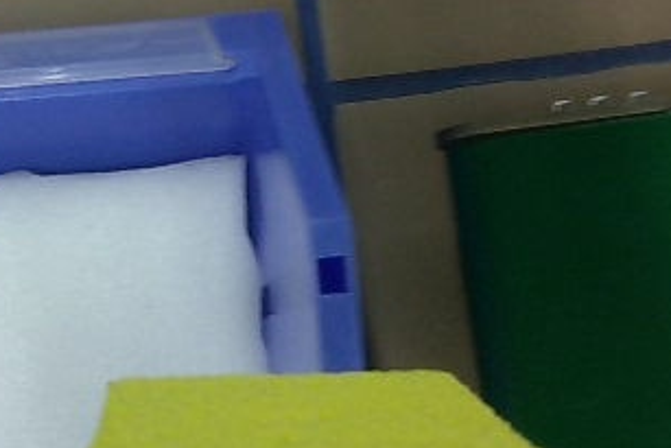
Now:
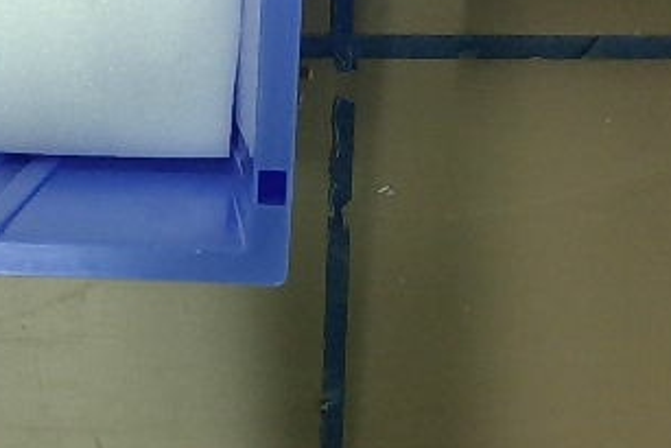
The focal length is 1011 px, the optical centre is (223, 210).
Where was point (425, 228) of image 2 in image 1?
out of view
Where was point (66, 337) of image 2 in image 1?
out of view
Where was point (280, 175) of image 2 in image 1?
out of view
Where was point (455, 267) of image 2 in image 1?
out of view
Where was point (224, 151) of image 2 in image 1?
out of view
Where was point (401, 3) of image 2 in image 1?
out of view
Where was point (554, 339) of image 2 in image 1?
out of view
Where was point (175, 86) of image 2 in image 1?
out of view
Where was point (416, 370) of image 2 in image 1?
out of view
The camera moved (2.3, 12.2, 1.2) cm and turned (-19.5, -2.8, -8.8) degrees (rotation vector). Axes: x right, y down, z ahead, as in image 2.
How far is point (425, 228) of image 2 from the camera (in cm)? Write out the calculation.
In image 1: out of view, so can't triangulate
Depth ~ 43.7 cm
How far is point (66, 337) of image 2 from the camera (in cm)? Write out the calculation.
In image 1: out of view, so can't triangulate
Depth ~ 44.7 cm
